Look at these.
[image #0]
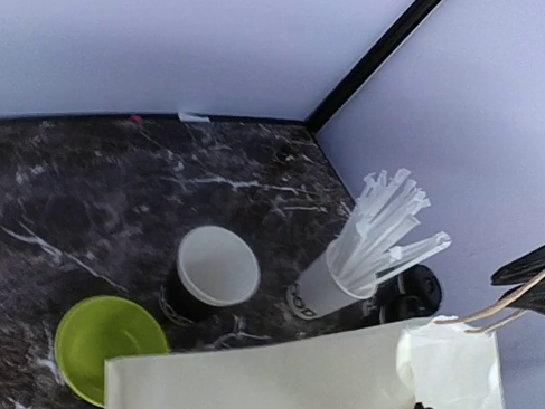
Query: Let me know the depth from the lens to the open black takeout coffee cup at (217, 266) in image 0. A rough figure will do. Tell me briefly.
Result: Somewhere near 16 inches.
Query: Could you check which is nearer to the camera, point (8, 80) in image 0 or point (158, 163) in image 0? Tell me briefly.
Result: Point (8, 80) in image 0, by the look of it.
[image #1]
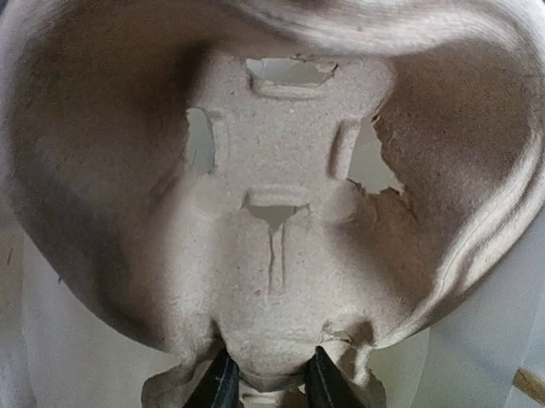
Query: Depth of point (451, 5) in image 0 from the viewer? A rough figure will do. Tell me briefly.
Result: About 26 inches from the camera.
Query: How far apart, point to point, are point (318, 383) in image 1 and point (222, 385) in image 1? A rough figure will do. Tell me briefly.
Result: roughly 1 inch
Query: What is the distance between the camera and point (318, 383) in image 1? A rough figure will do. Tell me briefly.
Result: Close to 3 inches.
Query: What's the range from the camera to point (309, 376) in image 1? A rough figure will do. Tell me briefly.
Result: It's about 3 inches away.
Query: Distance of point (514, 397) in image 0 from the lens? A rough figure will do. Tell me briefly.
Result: About 24 inches from the camera.
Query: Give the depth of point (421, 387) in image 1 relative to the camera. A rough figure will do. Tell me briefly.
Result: 11 inches or so.
